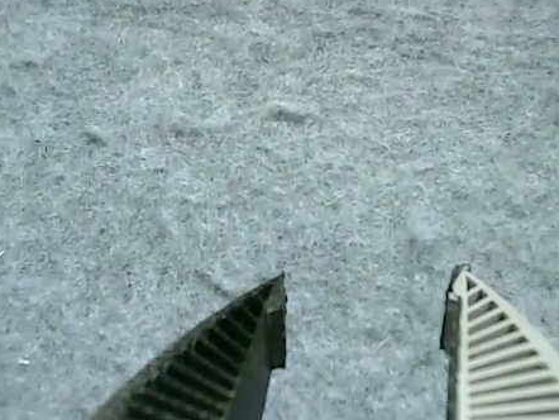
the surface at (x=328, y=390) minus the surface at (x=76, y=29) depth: -2.0 inches
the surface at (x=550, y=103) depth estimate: 6.7 inches
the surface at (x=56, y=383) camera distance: 6.8 inches
